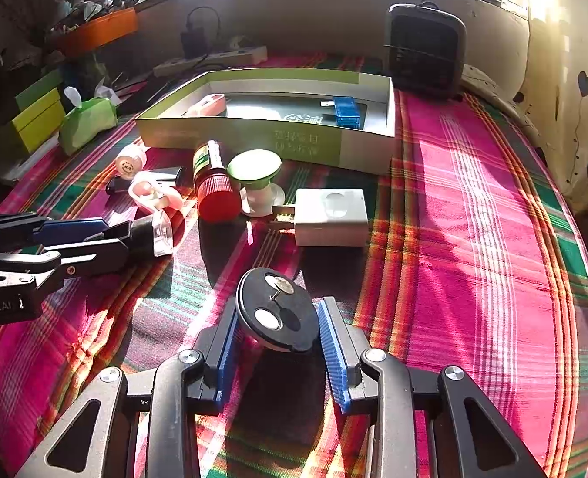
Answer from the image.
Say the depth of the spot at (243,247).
15.6 cm

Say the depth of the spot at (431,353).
10.9 cm

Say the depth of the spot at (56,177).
24.3 cm

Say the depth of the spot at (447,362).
10.5 cm

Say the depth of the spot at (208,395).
6.4 cm

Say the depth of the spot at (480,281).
13.0 cm

